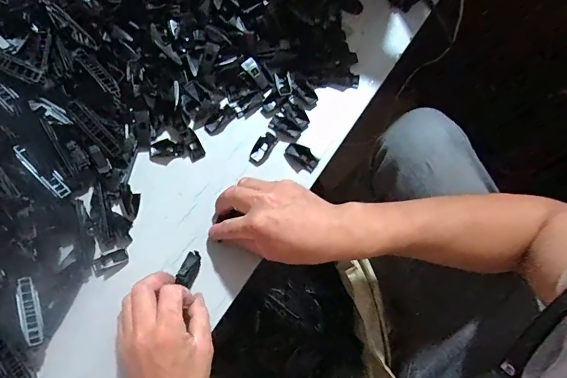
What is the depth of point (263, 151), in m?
0.466
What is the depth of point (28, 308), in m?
0.400
